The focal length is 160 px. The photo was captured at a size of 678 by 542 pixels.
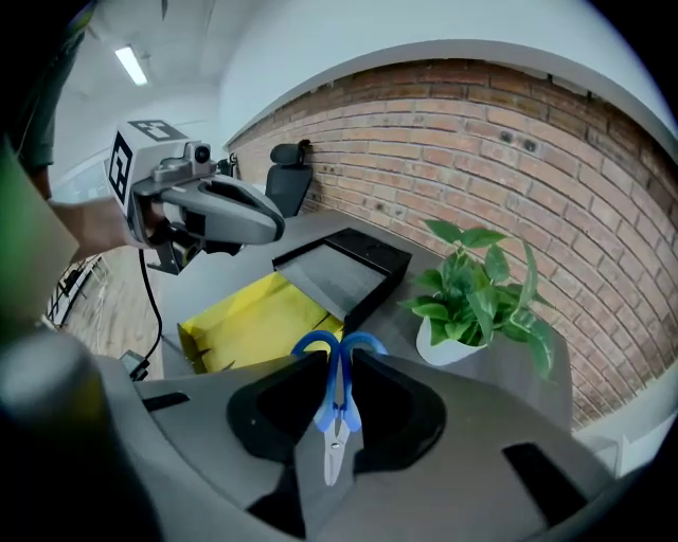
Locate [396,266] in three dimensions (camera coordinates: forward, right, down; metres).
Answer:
(0.317, 0.117, -0.010)

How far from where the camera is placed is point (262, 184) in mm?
1541

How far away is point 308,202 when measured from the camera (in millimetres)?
1009

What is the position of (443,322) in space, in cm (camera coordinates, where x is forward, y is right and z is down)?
(17.2, 12.8, 6.4)

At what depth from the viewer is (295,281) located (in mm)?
282

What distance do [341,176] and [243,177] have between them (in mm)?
2296

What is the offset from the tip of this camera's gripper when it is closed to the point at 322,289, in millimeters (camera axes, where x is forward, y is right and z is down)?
(164, -22, -21)

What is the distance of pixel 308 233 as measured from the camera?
0.575 m

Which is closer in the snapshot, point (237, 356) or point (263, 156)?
point (237, 356)

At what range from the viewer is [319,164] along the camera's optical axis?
2.631ft

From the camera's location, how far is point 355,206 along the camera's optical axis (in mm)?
736

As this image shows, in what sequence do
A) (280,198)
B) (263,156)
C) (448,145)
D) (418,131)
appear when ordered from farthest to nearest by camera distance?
(263,156), (280,198), (418,131), (448,145)

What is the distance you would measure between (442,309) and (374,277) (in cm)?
14.3

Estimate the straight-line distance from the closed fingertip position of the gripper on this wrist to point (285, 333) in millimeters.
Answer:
179

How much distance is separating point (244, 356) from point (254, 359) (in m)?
0.019

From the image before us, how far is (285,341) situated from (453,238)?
0.310 meters

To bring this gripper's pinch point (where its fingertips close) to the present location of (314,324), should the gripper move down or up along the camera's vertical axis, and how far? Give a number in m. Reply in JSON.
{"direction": "down", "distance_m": 0.042}

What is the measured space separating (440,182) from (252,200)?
1.808 ft

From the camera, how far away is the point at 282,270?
303mm

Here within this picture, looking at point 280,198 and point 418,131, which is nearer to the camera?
point 418,131

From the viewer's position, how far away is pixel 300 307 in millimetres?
300

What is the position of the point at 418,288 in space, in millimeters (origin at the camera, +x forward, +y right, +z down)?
(374, 199, 44)

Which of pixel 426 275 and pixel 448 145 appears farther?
pixel 448 145

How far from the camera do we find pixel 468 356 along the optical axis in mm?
230

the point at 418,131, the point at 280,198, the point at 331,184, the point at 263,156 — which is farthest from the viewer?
the point at 263,156

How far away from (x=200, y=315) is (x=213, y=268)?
216mm

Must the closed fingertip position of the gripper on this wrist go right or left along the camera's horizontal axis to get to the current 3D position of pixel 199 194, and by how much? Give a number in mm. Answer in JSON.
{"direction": "left", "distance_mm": 104}
